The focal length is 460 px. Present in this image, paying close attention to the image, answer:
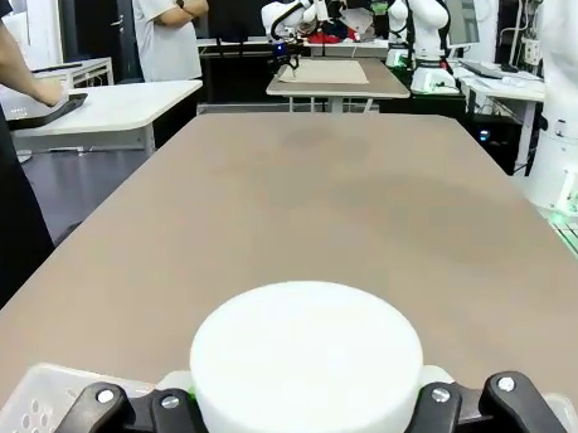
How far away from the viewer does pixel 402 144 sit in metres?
0.794

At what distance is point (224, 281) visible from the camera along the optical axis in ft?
1.380

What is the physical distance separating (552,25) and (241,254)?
73.5 cm

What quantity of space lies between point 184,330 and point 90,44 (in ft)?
17.394

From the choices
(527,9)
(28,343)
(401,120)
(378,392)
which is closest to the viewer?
(378,392)

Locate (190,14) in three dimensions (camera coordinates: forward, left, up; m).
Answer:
(2.216, 0.527, 1.066)

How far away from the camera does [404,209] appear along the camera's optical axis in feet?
1.828

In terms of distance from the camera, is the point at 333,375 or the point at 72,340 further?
the point at 72,340

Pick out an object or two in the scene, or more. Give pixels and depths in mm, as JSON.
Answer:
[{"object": "cap", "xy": [305, 363], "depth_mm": 93}]

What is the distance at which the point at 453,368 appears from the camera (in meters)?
0.311

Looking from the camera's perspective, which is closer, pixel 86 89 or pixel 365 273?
pixel 365 273

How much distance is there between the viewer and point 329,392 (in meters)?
0.085

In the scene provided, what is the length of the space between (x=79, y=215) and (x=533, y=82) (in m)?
2.771

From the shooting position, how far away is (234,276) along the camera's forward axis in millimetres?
429

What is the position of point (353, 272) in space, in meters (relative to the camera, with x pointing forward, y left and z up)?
(0.432, -0.061, -0.054)

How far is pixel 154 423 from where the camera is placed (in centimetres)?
9.3

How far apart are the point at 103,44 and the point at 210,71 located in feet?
4.565

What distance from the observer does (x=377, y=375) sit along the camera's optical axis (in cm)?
8.8
